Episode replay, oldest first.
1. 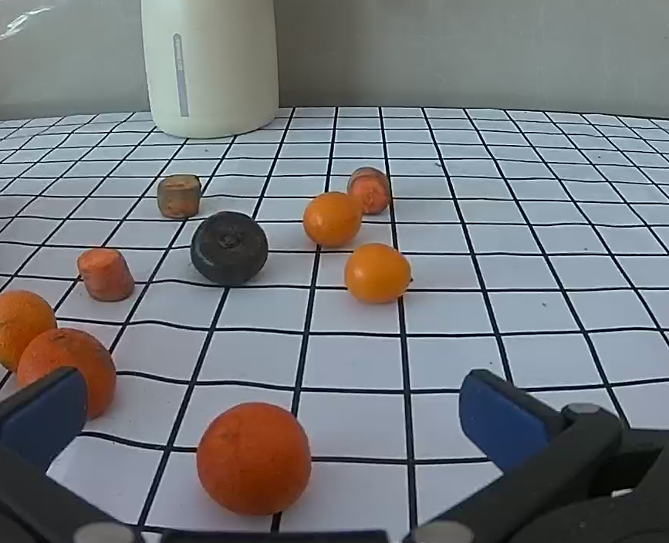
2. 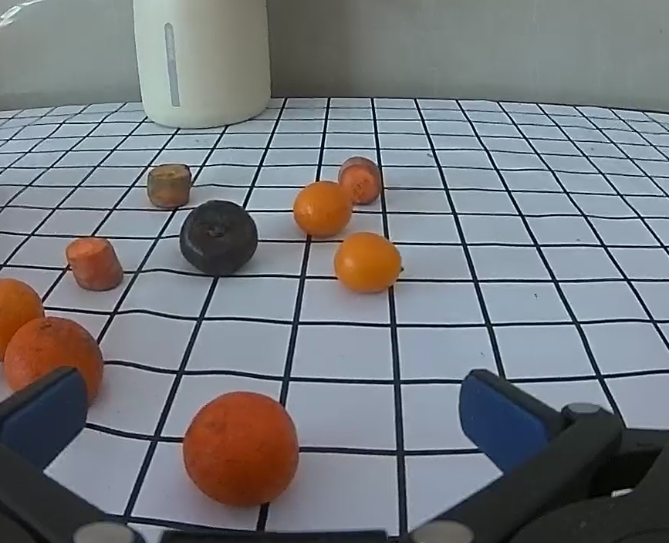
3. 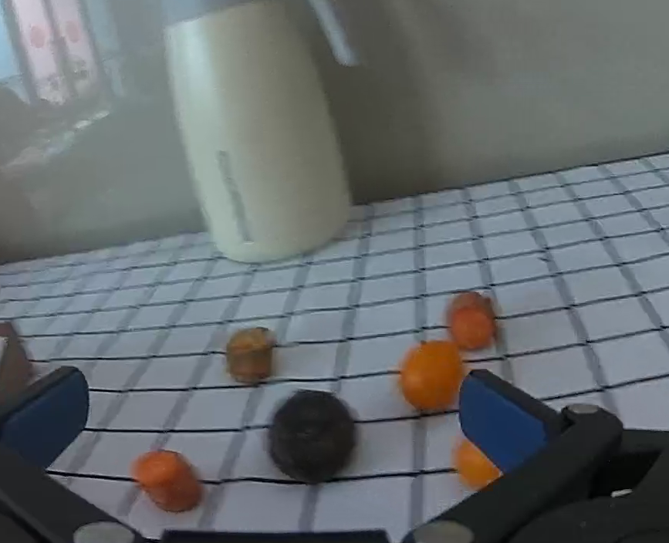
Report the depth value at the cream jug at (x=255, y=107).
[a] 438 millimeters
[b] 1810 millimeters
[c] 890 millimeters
[a]
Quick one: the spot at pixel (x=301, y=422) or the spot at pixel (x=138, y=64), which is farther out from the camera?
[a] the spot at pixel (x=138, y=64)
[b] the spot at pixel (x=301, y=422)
[a]
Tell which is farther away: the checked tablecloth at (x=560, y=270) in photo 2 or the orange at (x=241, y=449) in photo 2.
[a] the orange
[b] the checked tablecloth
[b]
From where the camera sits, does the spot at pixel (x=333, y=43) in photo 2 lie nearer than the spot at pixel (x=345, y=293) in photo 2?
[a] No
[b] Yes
[a]
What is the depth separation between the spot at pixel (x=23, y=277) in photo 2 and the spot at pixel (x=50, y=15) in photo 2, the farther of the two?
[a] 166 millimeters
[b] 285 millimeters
[b]
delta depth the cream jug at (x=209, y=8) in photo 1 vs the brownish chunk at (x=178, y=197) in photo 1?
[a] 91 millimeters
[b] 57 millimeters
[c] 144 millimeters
[a]
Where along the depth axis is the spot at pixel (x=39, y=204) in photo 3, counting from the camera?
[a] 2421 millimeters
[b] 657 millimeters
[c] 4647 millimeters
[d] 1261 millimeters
[b]
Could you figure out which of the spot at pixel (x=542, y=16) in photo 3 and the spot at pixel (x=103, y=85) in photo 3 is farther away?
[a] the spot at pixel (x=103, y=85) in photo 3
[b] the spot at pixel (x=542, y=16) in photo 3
[a]
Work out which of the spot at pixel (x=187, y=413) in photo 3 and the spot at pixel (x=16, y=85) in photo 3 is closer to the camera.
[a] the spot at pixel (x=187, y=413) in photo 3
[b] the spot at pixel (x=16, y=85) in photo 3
[a]
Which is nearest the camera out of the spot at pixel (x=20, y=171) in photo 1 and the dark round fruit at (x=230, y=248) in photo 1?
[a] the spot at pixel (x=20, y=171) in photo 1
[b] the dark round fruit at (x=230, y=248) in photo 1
[b]
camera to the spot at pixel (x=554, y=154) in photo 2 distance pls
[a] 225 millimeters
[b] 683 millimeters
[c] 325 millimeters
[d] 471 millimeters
[d]
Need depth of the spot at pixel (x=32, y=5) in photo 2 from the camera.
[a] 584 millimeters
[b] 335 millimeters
[a]
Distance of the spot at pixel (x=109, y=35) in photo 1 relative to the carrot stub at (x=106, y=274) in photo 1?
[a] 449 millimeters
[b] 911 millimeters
[a]
